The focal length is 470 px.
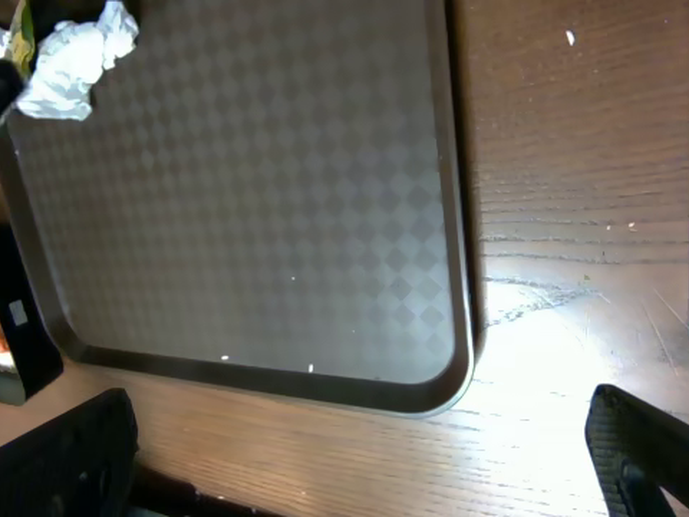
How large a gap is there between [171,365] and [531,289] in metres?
0.30

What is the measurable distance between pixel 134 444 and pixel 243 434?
0.31 metres

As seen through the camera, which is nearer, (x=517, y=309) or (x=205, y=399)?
(x=517, y=309)

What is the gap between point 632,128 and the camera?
8.14 inches

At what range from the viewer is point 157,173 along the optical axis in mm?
344

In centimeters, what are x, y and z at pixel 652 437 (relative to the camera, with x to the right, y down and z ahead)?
(5.0, 2.9, 7.4)

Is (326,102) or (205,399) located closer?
(326,102)

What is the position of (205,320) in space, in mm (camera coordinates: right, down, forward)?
(-108, 49, 364)

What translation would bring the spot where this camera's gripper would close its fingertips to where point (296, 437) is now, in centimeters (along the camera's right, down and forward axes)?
(-3.8, 10.3, 26.4)

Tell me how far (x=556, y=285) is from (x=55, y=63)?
1.172ft

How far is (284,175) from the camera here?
29.5cm

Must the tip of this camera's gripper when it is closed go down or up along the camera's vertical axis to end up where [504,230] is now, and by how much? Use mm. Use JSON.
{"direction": "up", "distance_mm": 49}

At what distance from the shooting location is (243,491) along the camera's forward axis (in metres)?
0.41

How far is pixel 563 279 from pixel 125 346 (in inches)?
14.47

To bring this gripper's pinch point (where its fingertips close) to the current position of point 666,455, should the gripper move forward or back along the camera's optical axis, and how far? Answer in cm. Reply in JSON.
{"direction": "back", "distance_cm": 2.3}

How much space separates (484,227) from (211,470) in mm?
332

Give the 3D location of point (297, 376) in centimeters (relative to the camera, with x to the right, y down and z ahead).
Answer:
(-3.3, 8.5, 33.7)

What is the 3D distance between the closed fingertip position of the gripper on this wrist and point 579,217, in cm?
18.3

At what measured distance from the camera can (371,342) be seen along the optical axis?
0.30 m

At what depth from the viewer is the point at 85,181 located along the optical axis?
0.38 metres

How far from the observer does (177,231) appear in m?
0.35

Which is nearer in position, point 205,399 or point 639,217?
point 639,217

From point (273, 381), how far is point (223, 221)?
0.12 m

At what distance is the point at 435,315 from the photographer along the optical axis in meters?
0.27

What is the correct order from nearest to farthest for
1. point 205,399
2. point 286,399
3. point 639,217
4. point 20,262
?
point 639,217 → point 286,399 → point 205,399 → point 20,262

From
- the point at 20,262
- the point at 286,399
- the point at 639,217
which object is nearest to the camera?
the point at 639,217

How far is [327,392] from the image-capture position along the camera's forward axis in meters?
0.32
